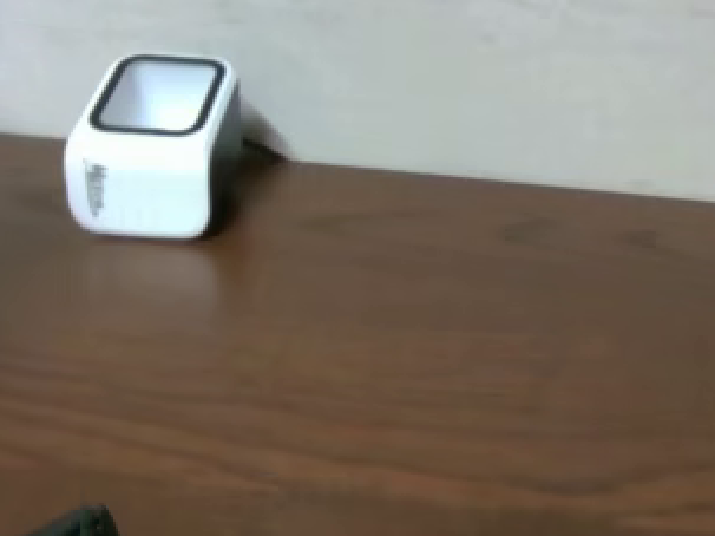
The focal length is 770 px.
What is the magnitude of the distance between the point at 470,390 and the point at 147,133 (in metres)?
0.258

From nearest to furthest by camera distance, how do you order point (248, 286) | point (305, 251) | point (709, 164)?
point (248, 286) → point (305, 251) → point (709, 164)

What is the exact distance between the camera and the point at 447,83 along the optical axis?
57.0 cm

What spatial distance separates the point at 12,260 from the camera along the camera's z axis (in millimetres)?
494

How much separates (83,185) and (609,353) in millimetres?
327

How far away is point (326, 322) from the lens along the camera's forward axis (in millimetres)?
432

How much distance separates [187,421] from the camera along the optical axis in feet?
1.196

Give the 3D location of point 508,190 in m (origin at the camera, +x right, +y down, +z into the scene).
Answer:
(0.118, -0.060, 0.583)

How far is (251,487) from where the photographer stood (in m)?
0.328

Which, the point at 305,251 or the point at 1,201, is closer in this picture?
the point at 305,251

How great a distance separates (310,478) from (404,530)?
4.9 centimetres

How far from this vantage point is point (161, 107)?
0.529 m

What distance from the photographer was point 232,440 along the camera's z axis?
13.87 inches

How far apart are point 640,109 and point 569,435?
300 mm

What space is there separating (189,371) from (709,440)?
0.254 metres

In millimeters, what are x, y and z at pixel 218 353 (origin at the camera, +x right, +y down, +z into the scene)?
(-68, 44, 409)

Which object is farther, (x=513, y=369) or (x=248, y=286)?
(x=248, y=286)

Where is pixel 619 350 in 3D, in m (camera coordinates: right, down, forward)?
(0.143, 0.045, 0.401)

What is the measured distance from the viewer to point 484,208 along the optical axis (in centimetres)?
55.4

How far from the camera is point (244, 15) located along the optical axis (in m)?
0.583

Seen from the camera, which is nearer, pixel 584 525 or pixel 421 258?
pixel 584 525

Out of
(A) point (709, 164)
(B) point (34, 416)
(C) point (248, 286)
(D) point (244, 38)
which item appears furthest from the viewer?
(D) point (244, 38)

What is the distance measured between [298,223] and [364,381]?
17.8cm
